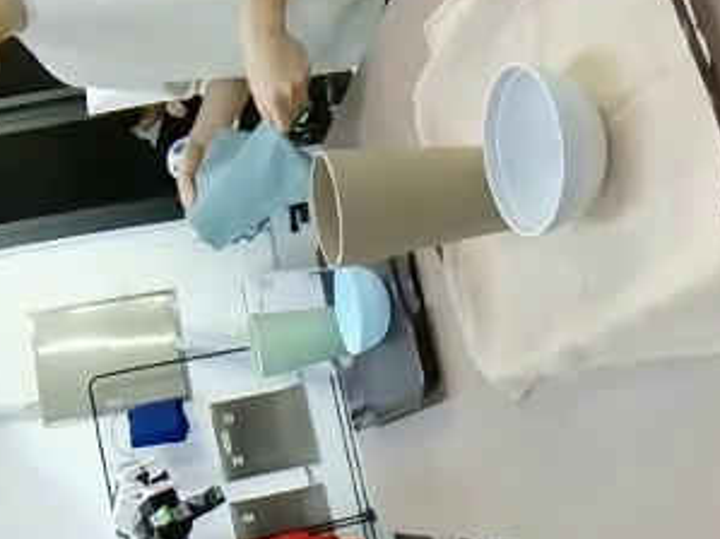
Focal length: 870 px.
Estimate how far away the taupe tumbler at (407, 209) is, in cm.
65.7
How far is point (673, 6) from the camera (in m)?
0.42
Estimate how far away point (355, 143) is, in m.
1.09
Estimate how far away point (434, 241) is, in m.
0.63
